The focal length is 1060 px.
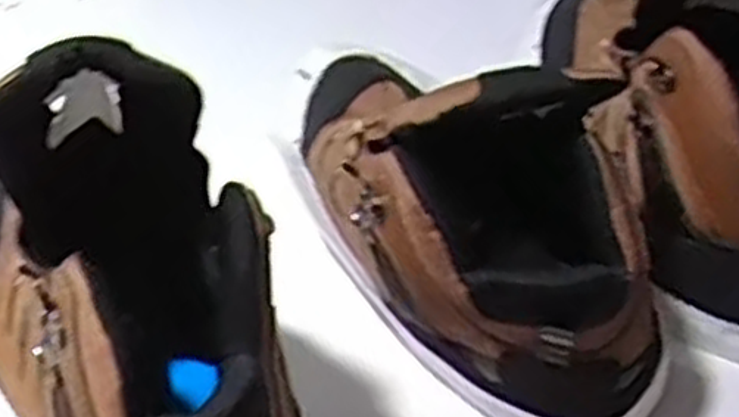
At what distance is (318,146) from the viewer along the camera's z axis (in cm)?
58.3

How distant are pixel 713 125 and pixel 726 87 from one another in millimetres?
20

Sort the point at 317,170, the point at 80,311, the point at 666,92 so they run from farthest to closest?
the point at 317,170, the point at 666,92, the point at 80,311

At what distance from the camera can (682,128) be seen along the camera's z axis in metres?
0.516

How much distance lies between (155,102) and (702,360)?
322mm

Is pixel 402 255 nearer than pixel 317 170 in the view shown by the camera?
Yes

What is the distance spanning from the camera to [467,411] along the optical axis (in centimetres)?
51.1

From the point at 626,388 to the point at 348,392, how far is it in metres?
0.132

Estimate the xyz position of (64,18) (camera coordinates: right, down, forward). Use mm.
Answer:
(-217, -135, 750)

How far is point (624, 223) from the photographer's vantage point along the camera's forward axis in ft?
1.497

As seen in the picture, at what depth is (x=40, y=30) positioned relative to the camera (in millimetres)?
744

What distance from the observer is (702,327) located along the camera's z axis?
0.553m

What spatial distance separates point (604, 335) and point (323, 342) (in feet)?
0.491

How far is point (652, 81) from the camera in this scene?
0.530m

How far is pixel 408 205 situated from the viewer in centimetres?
45.0

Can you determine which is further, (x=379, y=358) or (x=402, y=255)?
(x=379, y=358)

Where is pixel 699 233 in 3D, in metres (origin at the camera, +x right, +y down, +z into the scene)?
(0.164, 0.012, 0.530)

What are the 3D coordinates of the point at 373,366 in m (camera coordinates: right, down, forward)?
(0.002, 0.078, 0.528)

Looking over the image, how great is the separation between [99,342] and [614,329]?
0.216 metres

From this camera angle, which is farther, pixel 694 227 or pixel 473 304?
pixel 694 227

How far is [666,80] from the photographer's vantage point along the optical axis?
0.518 meters

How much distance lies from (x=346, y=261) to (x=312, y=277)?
2.1 cm

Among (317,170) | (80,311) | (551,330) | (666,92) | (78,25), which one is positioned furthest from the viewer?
(78,25)
